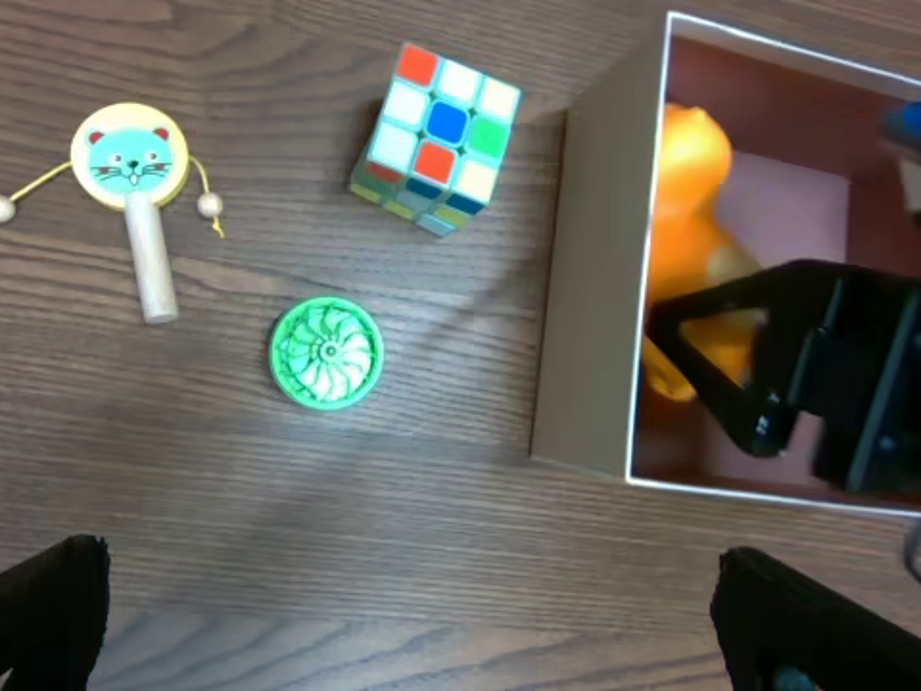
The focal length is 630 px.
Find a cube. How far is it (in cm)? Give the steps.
Location: (426, 169)
Edge pixels: (408, 220), (468, 68)
Size in pixels = sqrt((468 - 408)^2 + (220 - 68)^2) = 163 px
Actual size: about 7.3 cm
Distance = focal length * actual size / size in pixels = 630 * 7.3 / 163 = 28.2 cm
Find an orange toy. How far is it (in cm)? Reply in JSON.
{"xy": [701, 258], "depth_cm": 28.3}
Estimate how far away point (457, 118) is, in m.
0.267
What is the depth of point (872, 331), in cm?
18.6
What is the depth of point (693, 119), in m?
0.273
